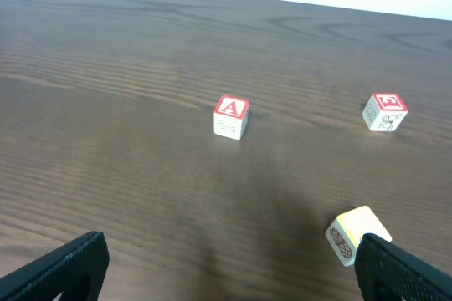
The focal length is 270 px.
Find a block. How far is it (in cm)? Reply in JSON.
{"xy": [356, 222], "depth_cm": 19.9}
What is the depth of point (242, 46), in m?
0.41
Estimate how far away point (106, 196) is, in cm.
24.0
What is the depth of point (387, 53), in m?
0.42
